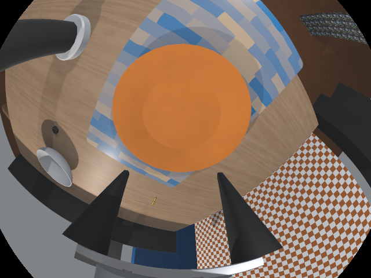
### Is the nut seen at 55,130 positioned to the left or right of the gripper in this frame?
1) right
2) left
2

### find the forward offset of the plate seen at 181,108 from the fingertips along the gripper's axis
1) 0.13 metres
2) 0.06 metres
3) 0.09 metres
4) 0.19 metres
1

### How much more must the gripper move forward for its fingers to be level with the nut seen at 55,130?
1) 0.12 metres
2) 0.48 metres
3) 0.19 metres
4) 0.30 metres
1

